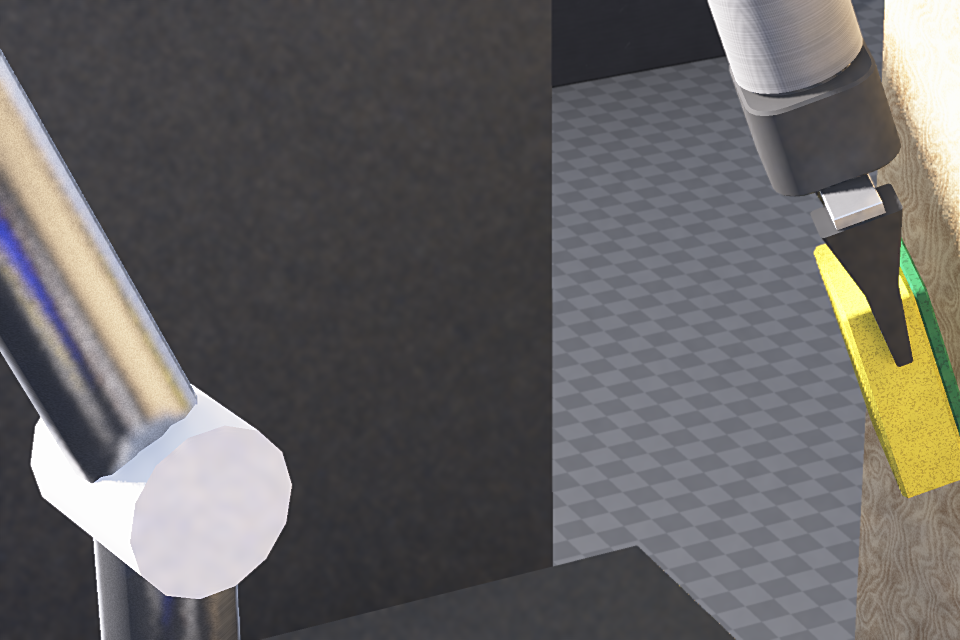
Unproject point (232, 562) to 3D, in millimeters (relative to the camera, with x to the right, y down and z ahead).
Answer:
(-91, 89, 1096)

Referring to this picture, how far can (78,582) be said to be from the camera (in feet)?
4.743

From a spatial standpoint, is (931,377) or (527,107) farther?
(527,107)

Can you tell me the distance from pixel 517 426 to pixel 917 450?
0.269 metres

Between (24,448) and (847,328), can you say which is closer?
(847,328)

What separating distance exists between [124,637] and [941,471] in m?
0.401

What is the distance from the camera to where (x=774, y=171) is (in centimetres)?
124.8

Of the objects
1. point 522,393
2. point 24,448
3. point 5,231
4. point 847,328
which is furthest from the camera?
point 522,393

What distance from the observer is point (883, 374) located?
1.296 meters

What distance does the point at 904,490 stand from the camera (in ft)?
4.357

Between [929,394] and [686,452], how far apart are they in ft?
5.707

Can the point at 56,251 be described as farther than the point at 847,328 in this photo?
No

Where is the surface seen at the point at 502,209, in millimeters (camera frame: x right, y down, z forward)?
(11, -54, 1467)

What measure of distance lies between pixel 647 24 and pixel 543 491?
250.8 cm

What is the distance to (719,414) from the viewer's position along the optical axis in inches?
122.66

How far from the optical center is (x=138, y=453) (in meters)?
1.068

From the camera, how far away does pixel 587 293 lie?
3.390 meters

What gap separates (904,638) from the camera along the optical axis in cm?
149.1

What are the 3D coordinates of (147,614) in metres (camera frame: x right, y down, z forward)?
(-0.123, 0.109, 1.106)

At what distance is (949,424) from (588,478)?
1.687 m

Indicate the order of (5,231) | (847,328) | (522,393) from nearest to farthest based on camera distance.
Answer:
(5,231) < (847,328) < (522,393)

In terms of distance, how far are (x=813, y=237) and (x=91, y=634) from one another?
215.9cm

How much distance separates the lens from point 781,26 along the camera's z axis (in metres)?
1.215
